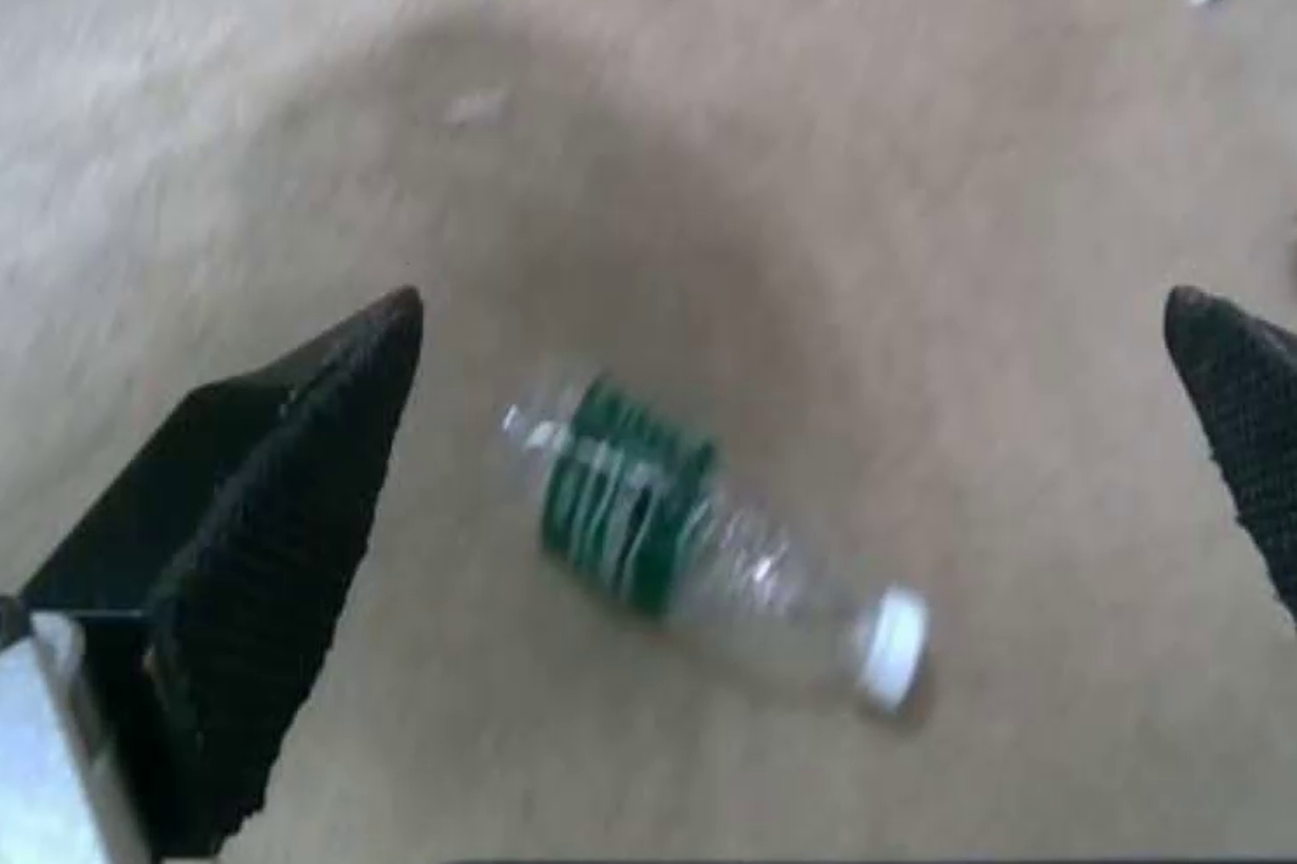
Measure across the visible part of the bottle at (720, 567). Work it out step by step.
True span: about 20.5 cm
Endpoints: (507, 412), (906, 702)
Span in pixels = sqrt((906 - 507)^2 + (702 - 412)^2) = 493 px
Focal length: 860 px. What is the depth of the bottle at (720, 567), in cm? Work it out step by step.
Distance = focal length * true span / span in pixels = 860 * 20.5 / 493 = 35.8 cm
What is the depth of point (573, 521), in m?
0.345
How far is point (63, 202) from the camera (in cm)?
46.7
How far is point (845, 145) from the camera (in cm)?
50.7
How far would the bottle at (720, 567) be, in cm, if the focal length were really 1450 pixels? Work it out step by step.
Distance = focal length * true span / span in pixels = 1450 * 20.5 / 493 = 60.3 cm
